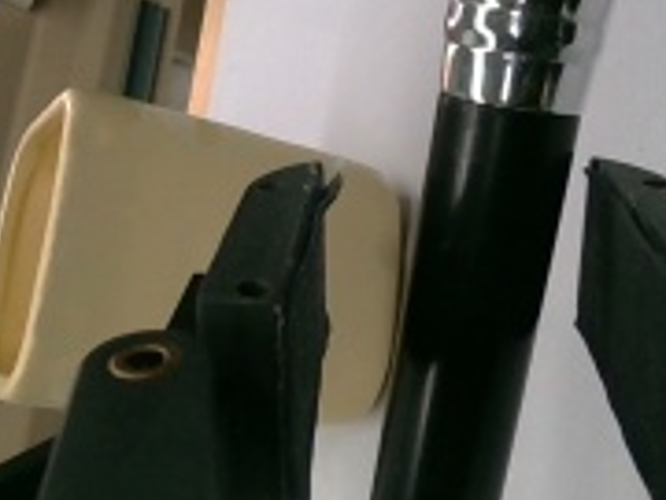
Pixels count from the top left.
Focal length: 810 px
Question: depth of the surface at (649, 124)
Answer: 18.7 cm

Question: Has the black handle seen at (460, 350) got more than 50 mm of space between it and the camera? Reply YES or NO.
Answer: YES

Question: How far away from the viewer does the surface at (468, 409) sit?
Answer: 9.6 cm

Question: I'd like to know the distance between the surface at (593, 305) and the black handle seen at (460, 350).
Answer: 1.7 cm

